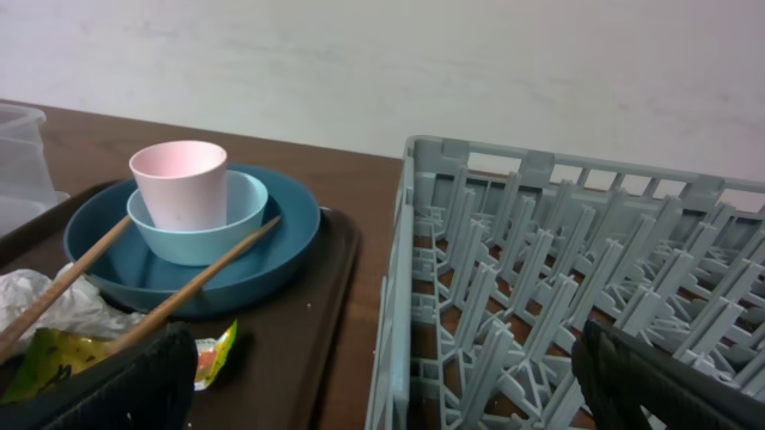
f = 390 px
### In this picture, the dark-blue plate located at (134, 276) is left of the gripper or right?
left

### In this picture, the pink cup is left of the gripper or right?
left

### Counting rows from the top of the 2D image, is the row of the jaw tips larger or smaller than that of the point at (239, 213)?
larger

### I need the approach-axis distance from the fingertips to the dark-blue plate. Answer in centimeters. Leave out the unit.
19.9

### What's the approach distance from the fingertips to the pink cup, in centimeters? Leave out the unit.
26.3

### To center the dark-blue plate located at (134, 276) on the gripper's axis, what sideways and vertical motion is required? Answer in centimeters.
20.7 to the left, then 11.2 down

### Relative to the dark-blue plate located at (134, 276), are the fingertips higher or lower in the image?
lower

